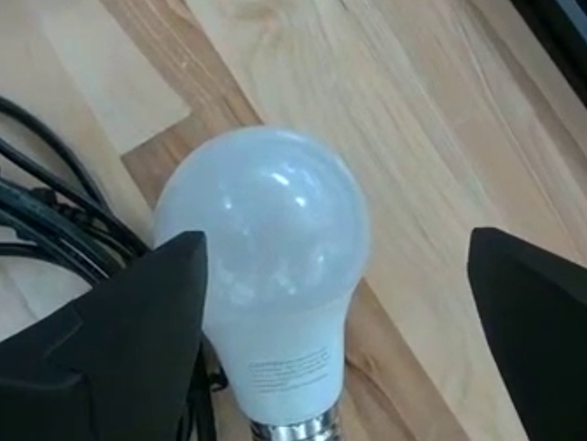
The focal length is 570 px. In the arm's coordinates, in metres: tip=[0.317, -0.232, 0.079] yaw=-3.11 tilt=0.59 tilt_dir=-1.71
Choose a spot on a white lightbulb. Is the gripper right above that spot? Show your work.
White lightbulb: pixel (262, 259)
Where the gripper would land: (329, 257)
Gap right in the image ~ -0.016 m
Gap up in the image ~ 0.000 m
Image right, in the arm's axes = (cos(yaw), sin(yaw)) = (cos(-3.11), sin(-3.11)) = (-1.000, -0.032)
Image up, in the arm's axes = (-sin(yaw), cos(yaw)) = (0.032, -1.000)
Move = gap right * image right + gap up * image up = -0.016 * (-1.000, -0.032) + 0.000 * (0.032, -1.000) = (0.016, 0.001) m
Goal = tip + move = (0.317, -0.232) + (0.016, 0.001) = (0.333, -0.231) m
Distance to move = sqrt(0.016**2 + 0.001**2) = 0.016 m
Lined up (within 0.02 m)? 0.016 < 0.02, so yes
